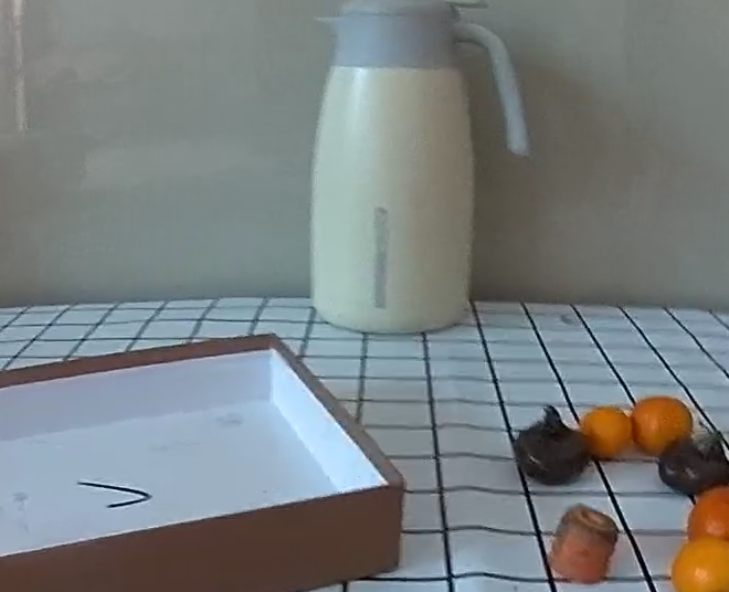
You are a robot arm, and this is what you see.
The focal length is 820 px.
Query: Is the distance from the camera to the shallow brown tray at (57, 571) greater than the distance to the spot at (721, 0)? Reply YES or NO.
Result: NO
Query: At what distance from the camera does the spot at (129, 393) appear?
Result: ~505mm
Query: Guess how far the cream thermos jug at (390, 173) is from the lens.
Result: ~637mm
Query: Depth check: which is nearer the camera, the spot at (585, 134) or the spot at (571, 571)?
Result: the spot at (571, 571)
Query: Using depth, how far is the cream thermos jug at (390, 173) from the shallow brown tray at (57, 571)?
Result: ~418mm
Query: What's the length of the vector from the spot at (721, 0) to the spot at (571, 571)?
Result: ~598mm
Query: Range to the spot at (662, 96)?
Result: ~729mm
